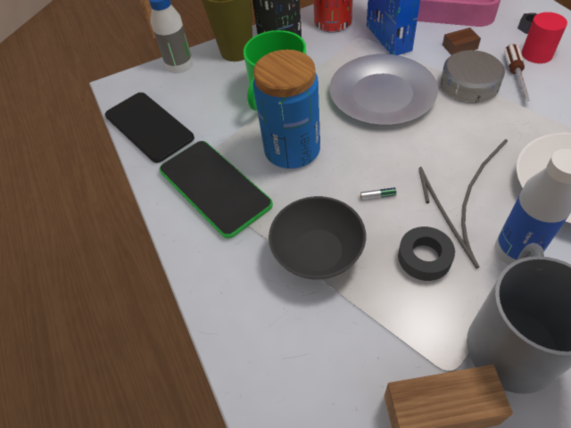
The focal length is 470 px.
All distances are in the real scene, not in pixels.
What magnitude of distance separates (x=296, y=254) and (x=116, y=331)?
3.877 ft

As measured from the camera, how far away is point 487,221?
1.845 feet

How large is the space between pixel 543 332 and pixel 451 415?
0.491 ft

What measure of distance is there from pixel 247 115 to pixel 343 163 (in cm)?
17.2

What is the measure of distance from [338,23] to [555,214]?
50.6 centimetres

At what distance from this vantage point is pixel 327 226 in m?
0.57

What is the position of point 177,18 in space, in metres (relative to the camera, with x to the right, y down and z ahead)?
(-0.163, -0.295, 0.718)

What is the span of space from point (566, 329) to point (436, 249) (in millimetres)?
151

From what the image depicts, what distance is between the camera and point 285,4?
0.72 metres

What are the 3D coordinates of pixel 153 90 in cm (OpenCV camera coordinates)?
(-21.1, -19.7, 76.0)

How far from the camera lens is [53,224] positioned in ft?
5.97

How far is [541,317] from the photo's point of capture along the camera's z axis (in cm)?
47.5

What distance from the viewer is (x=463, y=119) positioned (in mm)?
665

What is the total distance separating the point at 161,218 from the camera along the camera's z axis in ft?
1.99

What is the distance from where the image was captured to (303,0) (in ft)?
8.51

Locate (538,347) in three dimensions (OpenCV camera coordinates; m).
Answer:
(0.197, 0.104, 0.366)

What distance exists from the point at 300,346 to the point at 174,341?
110.5 cm

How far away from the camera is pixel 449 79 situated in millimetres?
673
